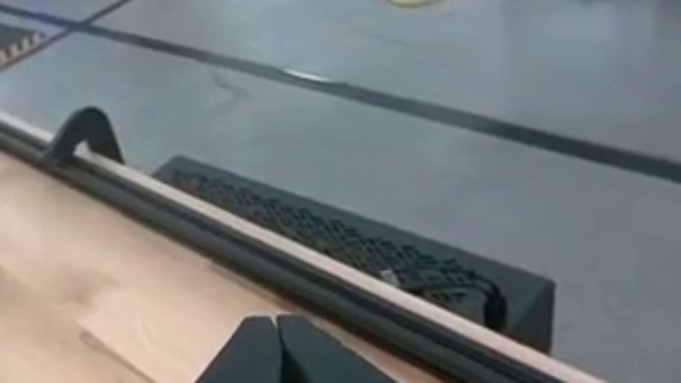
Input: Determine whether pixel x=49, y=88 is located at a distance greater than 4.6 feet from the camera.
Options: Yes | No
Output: Yes
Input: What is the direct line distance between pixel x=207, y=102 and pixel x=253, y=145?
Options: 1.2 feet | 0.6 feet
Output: 1.2 feet
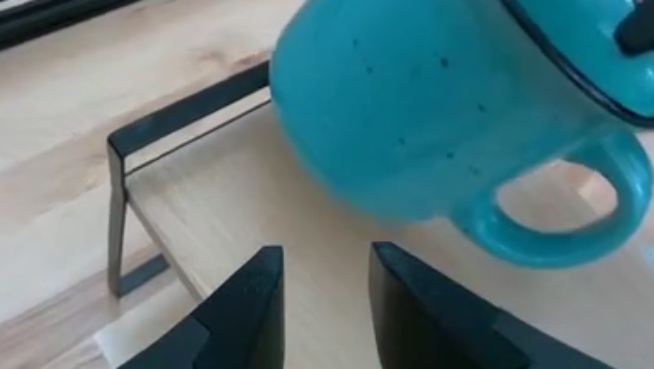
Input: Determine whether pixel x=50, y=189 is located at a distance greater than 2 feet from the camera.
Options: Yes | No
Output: No
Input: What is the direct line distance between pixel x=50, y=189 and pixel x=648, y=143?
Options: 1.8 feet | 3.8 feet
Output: 1.8 feet
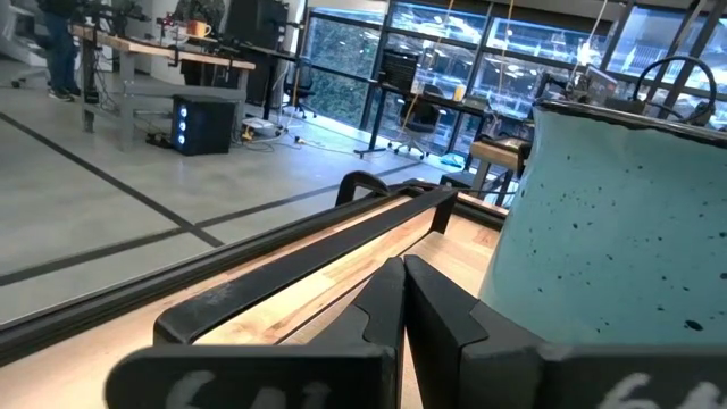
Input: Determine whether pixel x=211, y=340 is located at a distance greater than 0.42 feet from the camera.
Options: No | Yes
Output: Yes
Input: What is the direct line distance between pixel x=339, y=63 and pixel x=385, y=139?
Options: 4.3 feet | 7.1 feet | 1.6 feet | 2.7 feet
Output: 4.3 feet
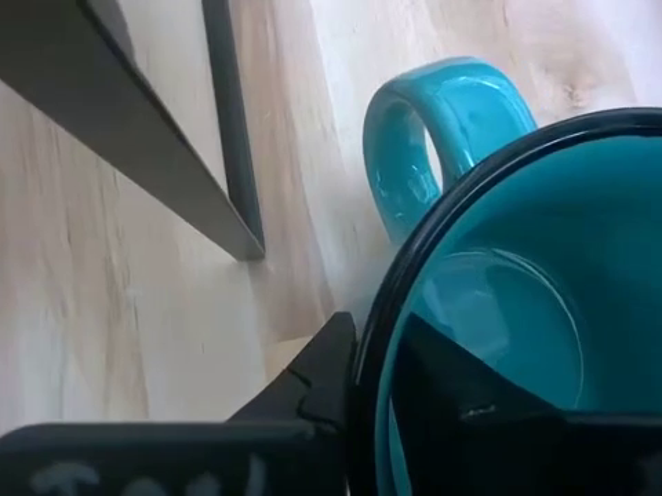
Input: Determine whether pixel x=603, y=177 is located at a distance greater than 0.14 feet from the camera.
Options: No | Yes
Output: Yes
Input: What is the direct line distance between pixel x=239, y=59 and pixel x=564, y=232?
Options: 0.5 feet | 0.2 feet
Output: 0.5 feet
